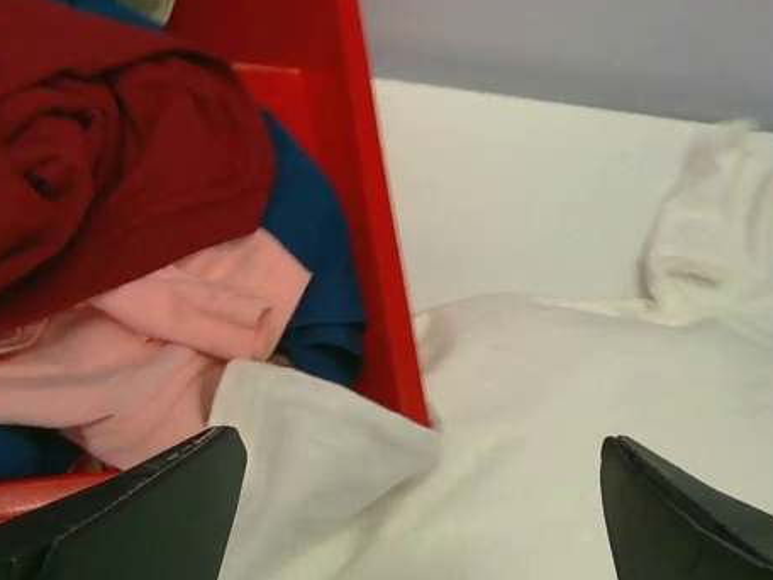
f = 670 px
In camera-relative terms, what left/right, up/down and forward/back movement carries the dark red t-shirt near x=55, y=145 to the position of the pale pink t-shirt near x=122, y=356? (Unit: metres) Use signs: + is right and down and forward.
0.020, 0.078, 0.012
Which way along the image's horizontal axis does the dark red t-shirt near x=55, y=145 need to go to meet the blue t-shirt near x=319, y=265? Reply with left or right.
right
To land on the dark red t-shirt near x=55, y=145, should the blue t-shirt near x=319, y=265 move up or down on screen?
up
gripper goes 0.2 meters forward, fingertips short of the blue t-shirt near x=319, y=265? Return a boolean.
false
